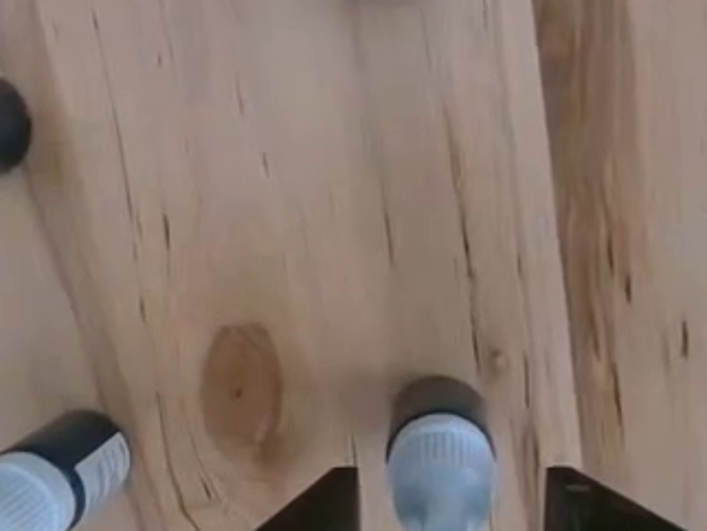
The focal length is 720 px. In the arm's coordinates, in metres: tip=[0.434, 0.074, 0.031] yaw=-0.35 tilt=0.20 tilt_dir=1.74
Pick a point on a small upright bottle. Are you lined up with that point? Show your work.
Small upright bottle: at (442, 459)
Spot straight below the gripper: (460, 494)
Offset right in the picture ≈ -0.004 m
Offset up in the picture ≈ 0.007 m
Picture right, in the arm's axes = (cos(yaw), sin(yaw)) = (cos(-0.35), sin(-0.35)) = (0.939, -0.343)
Picture up, in the arm's axes = (-sin(yaw), cos(yaw)) = (0.343, 0.939)
Move = offset right × picture right + offset up × picture up = -0.004 × (0.939, -0.343) + 0.007 × (0.343, 0.939) = (-0.001, 0.008) m
New position = tip + move = (0.434, 0.074) + (-0.001, 0.008) = (0.433, 0.082) m
Distance to move = √((-0.001)² + 0.008²) = 0.008 m
Lined up (within 0.02 m)? 0.008 < 0.02, so yes
